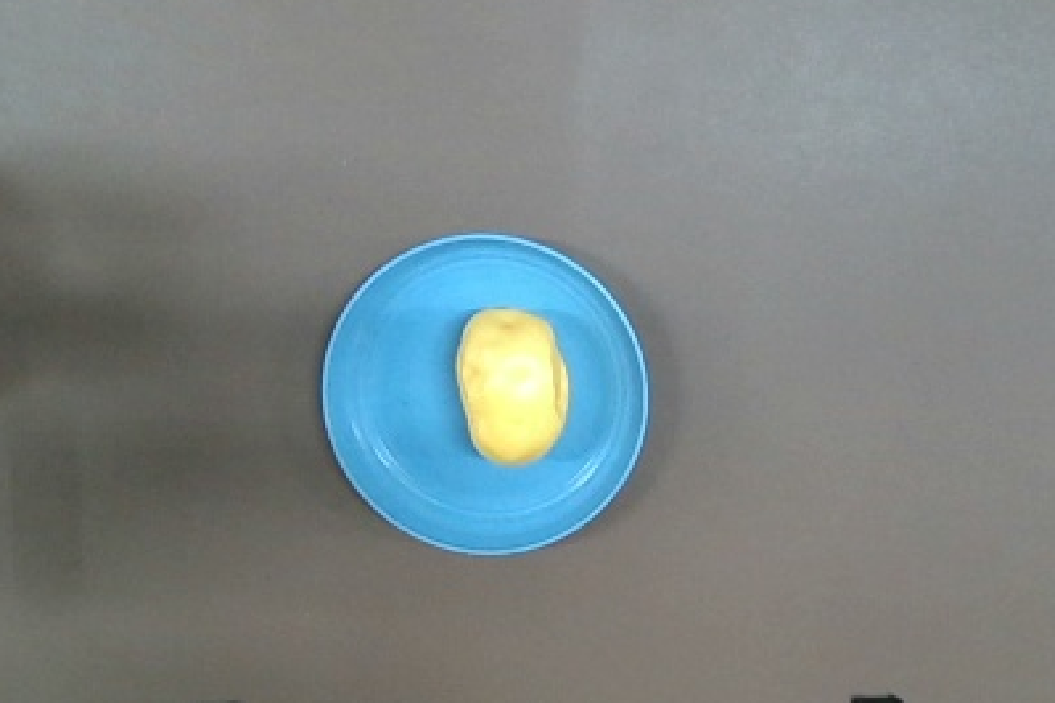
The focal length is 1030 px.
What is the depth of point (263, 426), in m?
0.650
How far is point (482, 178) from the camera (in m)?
0.619
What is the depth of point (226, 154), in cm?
62.2
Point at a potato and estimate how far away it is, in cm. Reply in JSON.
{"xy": [511, 384], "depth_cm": 58.8}
